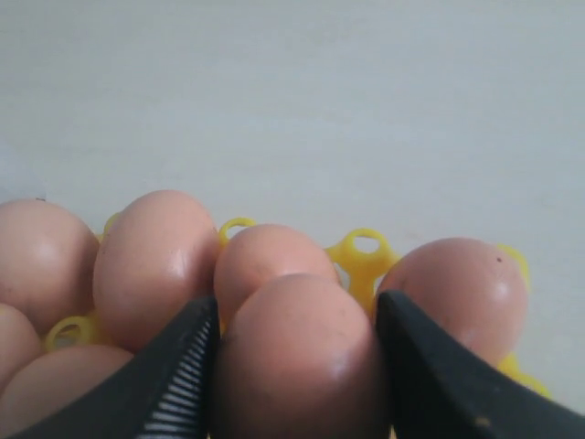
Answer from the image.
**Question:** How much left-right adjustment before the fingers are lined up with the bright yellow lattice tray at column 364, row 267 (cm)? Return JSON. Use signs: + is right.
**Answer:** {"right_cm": 2.5}

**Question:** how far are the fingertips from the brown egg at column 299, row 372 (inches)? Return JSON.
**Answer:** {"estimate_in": 1.3}

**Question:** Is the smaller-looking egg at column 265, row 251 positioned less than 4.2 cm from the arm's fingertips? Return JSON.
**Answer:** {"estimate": true}

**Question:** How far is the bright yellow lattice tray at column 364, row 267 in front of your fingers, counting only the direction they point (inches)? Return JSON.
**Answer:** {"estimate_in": 1.7}

